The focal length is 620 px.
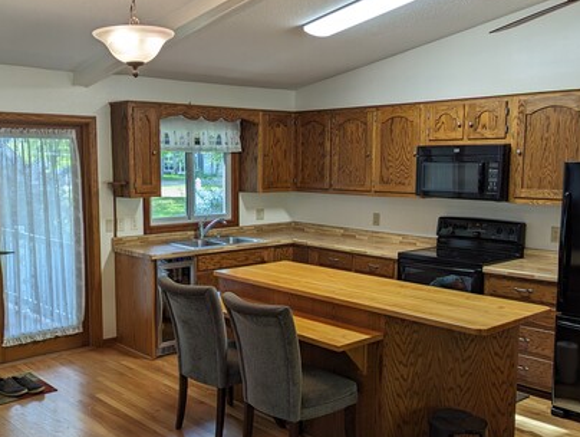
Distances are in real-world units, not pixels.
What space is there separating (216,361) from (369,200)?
3.14m

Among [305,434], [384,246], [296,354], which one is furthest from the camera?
[384,246]

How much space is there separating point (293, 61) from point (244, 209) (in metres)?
1.70

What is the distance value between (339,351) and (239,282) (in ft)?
3.62

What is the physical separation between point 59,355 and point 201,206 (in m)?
1.98

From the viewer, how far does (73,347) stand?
17.3 feet

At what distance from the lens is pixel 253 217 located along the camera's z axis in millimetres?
6614

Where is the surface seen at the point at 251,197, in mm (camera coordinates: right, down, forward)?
(-409, -216, 6573)

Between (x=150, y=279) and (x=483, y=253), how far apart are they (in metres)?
2.67

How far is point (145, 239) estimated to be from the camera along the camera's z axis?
5565 millimetres

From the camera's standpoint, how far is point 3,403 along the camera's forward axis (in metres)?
4.03

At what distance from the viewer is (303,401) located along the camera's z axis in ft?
9.99

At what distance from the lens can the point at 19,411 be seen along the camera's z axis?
3910 millimetres

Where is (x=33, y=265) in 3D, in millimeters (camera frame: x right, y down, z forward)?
(-2102, 381, 4925)

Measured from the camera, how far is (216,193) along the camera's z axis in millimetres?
6282

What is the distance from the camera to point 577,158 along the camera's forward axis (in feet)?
14.7

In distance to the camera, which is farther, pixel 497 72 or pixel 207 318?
pixel 497 72

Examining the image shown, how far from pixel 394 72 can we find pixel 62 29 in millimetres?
2914

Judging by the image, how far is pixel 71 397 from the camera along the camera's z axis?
165 inches

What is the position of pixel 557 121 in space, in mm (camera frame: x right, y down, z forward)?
(1872, -674, 4597)

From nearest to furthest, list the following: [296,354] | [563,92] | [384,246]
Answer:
1. [296,354]
2. [563,92]
3. [384,246]
